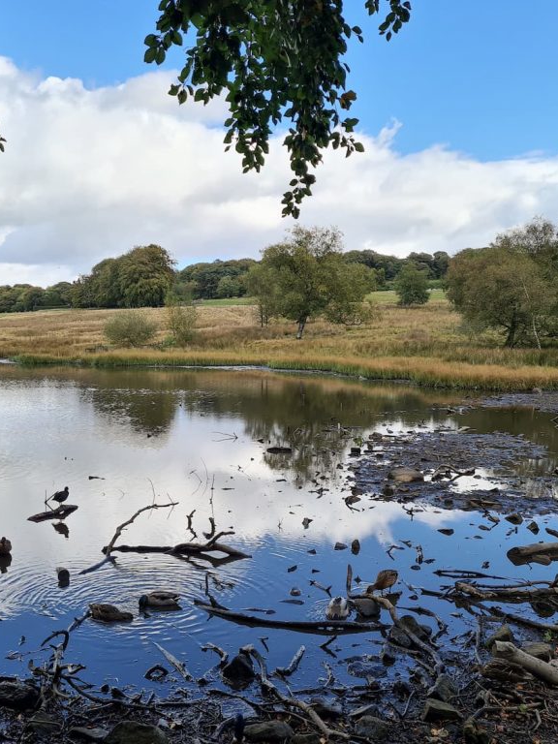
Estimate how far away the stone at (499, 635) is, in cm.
602.1
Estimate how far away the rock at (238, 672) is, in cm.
569.5
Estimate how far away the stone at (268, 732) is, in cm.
461.3
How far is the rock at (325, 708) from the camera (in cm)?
494.5
